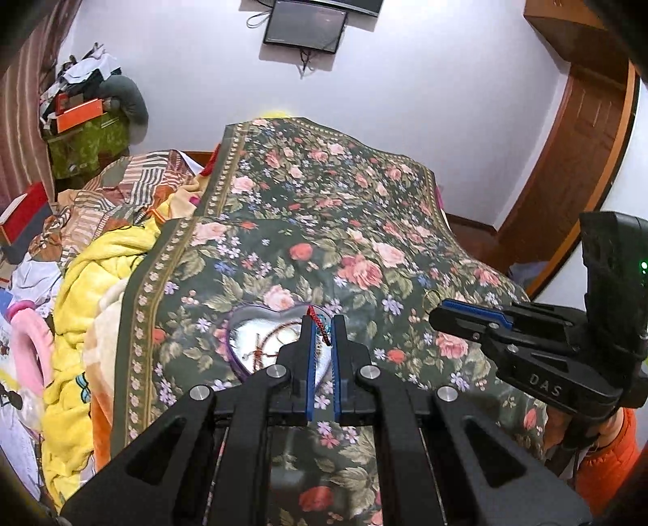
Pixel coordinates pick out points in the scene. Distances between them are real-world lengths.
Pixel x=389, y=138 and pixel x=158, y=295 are 159.8 centimeters apart.
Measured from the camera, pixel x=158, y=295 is 22.5 centimeters away.
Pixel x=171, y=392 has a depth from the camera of 17.0 centimeters.
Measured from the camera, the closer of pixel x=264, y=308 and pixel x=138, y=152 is pixel x=264, y=308.
